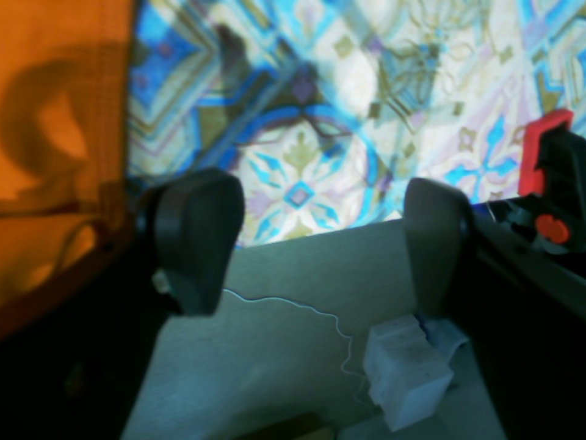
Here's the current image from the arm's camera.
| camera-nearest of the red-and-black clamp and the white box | the red-and-black clamp |
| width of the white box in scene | 16 inches |
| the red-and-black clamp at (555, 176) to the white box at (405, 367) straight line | 62 inches |
